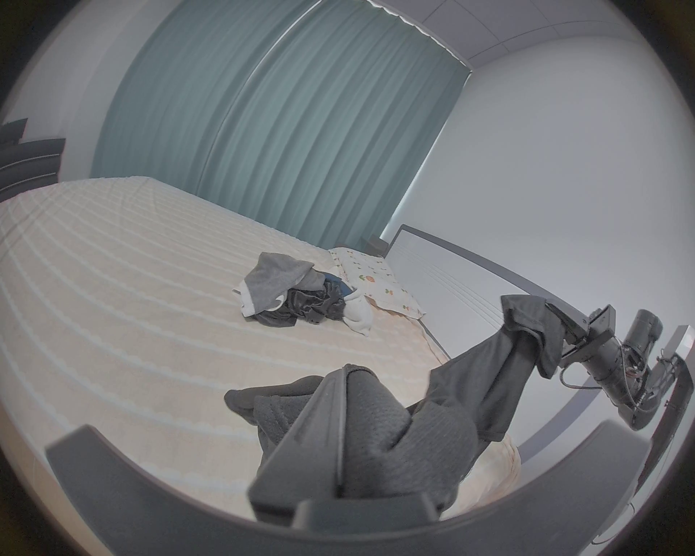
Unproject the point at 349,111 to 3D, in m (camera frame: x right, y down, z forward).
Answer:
(0.022, -1.406, 1.262)

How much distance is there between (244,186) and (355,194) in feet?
3.19

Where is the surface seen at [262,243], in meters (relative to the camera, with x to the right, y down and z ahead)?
(-0.426, -0.176, 0.900)

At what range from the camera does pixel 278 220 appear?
155.2 centimetres

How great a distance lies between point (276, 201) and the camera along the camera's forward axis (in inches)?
58.42

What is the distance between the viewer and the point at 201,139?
1.09 meters

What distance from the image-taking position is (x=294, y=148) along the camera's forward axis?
1.33 m

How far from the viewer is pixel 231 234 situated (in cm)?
80.6

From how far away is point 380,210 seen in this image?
1.73m

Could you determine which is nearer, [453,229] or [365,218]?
[453,229]

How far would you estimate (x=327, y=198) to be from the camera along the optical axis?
5.144 ft

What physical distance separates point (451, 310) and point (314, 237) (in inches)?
51.29

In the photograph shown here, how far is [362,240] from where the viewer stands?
180.3 cm

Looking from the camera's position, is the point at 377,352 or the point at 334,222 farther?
the point at 334,222

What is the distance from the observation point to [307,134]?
4.247 ft

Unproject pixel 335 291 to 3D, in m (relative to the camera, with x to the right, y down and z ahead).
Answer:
(-0.037, 0.044, 0.592)

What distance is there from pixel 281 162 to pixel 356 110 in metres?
0.78

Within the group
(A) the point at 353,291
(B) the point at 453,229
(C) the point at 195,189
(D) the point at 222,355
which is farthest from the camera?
(C) the point at 195,189

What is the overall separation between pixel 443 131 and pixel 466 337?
1836mm

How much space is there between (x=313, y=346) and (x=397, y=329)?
1.464 ft

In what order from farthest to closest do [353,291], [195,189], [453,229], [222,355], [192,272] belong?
[195,189] > [453,229] > [353,291] > [192,272] > [222,355]

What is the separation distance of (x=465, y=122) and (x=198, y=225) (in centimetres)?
200.8

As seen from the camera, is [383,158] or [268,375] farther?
[383,158]
